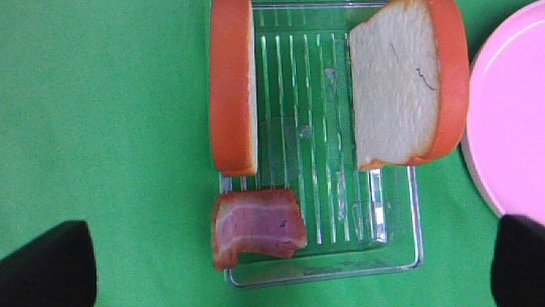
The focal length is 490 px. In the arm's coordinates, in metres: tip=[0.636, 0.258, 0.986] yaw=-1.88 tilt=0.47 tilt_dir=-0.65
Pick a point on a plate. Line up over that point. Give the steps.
Plate: at (540, 141)
Spot straight below the gripper: (229, 189)
Offset right in the image ≈ 0.250 m
Offset up in the image ≈ 0.041 m
Image right, in the arm's axes = (cos(yaw), sin(yaw)) = (cos(-1.88), sin(-1.88)) = (-0.304, -0.953)
Image up, in the arm's axes = (-sin(yaw), cos(yaw)) = (0.953, -0.304)
Move = offset right * image right + offset up * image up = 0.250 * (-0.304, -0.953) + 0.041 * (0.953, -0.304) = (-0.037, -0.251) m
New position = tip + move = (0.636, 0.258) + (-0.037, -0.251) = (0.599, 0.007) m
Distance to move = sqrt((-0.037)^2 + (-0.251)^2) = 0.254 m
Lined up already (within 0.02 m)? 0.254 >= 0.02, so no
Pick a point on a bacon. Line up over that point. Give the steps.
Bacon: at (253, 221)
Spot straight below the gripper: (229, 189)
Offset right in the image ≈ 0.018 m
Offset up in the image ≈ -0.024 m
Image right, in the arm's axes = (cos(yaw), sin(yaw)) = (cos(-1.88), sin(-1.88)) = (-0.304, -0.953)
Image up, in the arm's axes = (-sin(yaw), cos(yaw)) = (0.953, -0.304)
Move = offset right * image right + offset up * image up = 0.018 * (-0.304, -0.953) + (-0.024) * (0.953, -0.304) = (-0.028, -0.010) m
New position = tip + move = (0.636, 0.258) + (-0.028, -0.010) = (0.608, 0.248) m
Distance to move = sqrt((-0.028)^2 + (-0.010)^2) = 0.030 m
Lined up already (within 0.02 m)? 0.030 >= 0.02, so no
